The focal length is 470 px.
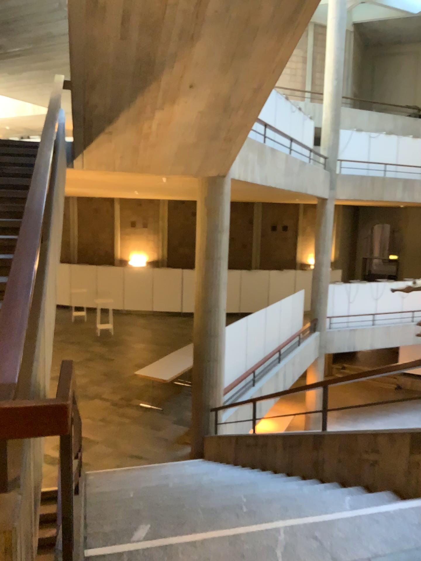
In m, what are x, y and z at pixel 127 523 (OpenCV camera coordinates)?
(-0.48, 1.45, 2.71)

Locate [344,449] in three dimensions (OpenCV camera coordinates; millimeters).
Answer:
(1036, 1347, 3607)

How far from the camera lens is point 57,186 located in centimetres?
387

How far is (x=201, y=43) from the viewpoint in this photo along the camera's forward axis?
4.75 metres

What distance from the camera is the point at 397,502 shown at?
8.95 feet

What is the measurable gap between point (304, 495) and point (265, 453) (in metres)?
1.74

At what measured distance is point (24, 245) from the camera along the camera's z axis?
2504 millimetres

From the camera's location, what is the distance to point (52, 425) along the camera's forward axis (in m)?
1.64

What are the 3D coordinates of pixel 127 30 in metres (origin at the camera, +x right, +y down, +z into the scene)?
(-0.80, -2.37, 4.55)

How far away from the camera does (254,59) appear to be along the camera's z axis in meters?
4.84

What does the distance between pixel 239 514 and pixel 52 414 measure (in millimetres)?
1492

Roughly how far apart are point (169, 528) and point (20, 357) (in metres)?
1.30

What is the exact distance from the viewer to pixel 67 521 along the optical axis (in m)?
1.85

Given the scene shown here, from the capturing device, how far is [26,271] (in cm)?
234

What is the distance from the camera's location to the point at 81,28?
447 centimetres

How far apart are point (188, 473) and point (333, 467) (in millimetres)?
1472
